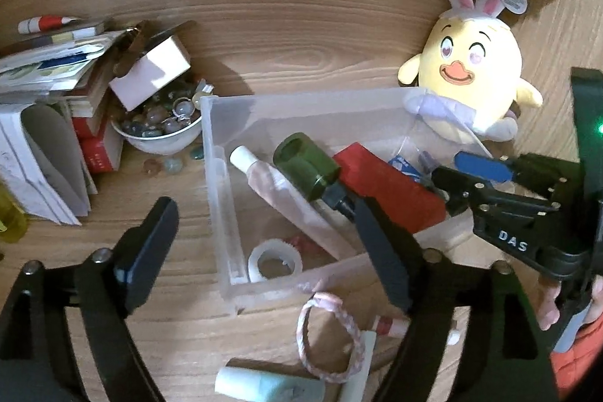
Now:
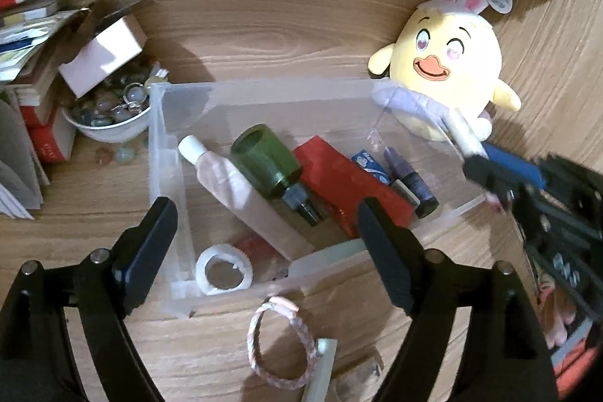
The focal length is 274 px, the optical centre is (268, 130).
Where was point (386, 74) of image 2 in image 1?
[415, 82]
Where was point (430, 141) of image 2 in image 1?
[461, 144]
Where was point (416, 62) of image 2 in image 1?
[442, 68]
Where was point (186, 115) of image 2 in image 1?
[233, 127]
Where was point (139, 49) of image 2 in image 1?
[188, 66]
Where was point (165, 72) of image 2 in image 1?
[210, 87]
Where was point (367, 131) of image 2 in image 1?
[402, 138]
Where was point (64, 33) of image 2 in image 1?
[112, 51]
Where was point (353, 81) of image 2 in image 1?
[385, 92]
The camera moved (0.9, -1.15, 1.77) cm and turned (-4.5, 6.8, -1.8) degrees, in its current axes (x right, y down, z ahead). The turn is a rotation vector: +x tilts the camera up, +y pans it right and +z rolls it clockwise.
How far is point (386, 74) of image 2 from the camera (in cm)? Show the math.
Match in image 1: (415, 82)
Lens distortion: too large to triangulate
Depth ≈ 37.0 cm
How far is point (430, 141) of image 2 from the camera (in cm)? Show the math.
Match in image 1: (461, 144)
Lens distortion: too large to triangulate
Depth ≈ 24.6 cm
